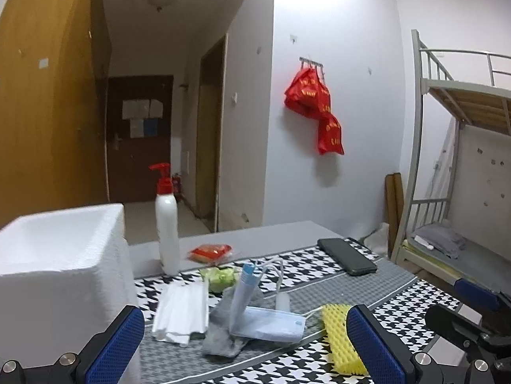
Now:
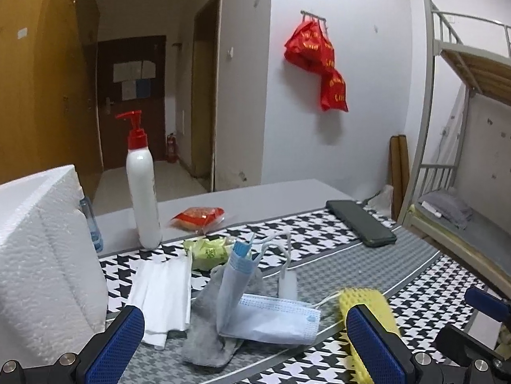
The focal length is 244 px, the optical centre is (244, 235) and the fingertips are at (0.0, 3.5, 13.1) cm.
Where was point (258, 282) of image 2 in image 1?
[259, 298]
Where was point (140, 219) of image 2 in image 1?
[164, 251]
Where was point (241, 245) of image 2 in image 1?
[249, 267]
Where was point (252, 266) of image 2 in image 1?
[255, 282]
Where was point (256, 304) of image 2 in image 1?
[258, 313]
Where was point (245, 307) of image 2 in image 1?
[249, 315]
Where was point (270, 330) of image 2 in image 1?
[268, 331]
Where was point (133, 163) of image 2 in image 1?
[162, 205]
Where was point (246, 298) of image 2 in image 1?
[250, 310]
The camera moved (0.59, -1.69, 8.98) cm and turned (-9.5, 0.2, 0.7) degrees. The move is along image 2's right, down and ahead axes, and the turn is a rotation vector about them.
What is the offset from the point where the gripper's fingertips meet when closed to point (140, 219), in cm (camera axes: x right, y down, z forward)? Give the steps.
Match in image 1: (164, 251)
Lens distortion: too large to triangulate
Depth by eye ≈ 32.0 cm
Right of the camera ≈ -14.7 cm
Down from the camera ≈ -2.2 cm
From the fingertips = (right, down, depth) − fingertips = (-14.7, -2.2, 32.0) − (0.0, 3.5, 13.1) = (-14.7, -5.7, 18.9) cm
Between the fingers? no
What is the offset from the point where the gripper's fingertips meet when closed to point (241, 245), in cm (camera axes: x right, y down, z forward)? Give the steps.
Match in image 1: (249, 267)
Lens distortion: small
With the camera's turn undone = (249, 267) rotated by (9.5, -0.2, -0.7) degrees = (248, 226)
Shift in y = 226 − 245 = -19 px
Pixels from centre = 226 − 235 = -9 px
Depth = (focal length × move down − pixels from centre × move ahead) ÷ shift = (244 × (-1.69) − (-9) × 8.98) ÷ (-19) = (-412.36 − (-80.82)) ÷ (-19) = -331.54 ÷ (-19) = 17.4 cm
Right of the camera = (x − centre x) × depth ÷ focal length = (241 − 244) × 17.4 ÷ 244 = -0.2 cm
Down from the camera = (y − centre y) × depth ÷ focal length = (245 − 235) × 17.4 ÷ 244 = 0.7 cm
From the fingertips = (right, down, depth) − fingertips = (-0.2, 0.7, 17.4) − (0.0, 3.5, 13.1) = (-0.2, -2.8, 4.3) cm
Between the fingers? no
